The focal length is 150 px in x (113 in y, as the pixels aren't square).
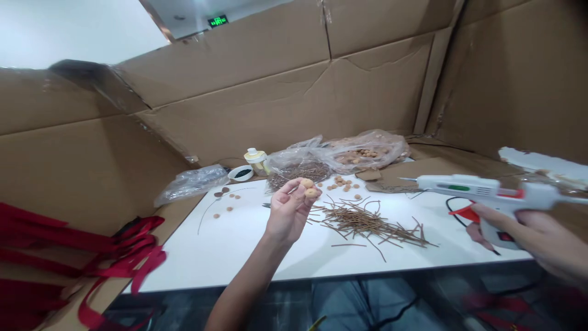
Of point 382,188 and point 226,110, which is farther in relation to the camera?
point 226,110

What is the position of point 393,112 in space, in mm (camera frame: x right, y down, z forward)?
(398, -289, 629)

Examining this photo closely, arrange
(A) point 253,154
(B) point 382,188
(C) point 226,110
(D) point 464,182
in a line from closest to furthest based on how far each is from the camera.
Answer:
(D) point 464,182 → (B) point 382,188 → (A) point 253,154 → (C) point 226,110

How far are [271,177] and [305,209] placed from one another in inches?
14.22

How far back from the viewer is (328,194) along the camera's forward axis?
47.7cm

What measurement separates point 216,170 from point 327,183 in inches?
21.44

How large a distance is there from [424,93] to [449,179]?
59.4 centimetres

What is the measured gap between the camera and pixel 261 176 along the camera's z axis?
26.85 inches

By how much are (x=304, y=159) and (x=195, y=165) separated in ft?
1.960

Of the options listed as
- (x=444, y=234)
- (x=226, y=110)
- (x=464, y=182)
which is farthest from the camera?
(x=226, y=110)

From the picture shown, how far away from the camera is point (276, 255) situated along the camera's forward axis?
0.213 metres

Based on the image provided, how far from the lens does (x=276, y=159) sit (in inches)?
21.59

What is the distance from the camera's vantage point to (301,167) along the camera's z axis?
53.7 centimetres

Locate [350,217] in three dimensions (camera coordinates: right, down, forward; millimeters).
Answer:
(129, 181, 376)

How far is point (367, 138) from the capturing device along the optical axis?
506 mm

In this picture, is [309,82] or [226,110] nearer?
[309,82]

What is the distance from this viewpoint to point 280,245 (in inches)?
8.14

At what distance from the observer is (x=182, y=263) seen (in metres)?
0.377

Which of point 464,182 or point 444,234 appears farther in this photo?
point 444,234

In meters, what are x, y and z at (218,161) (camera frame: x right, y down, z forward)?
(-0.434, -0.016, 0.795)

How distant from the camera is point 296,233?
213 mm

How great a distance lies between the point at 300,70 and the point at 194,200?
0.774m

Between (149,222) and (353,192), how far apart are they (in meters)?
0.728
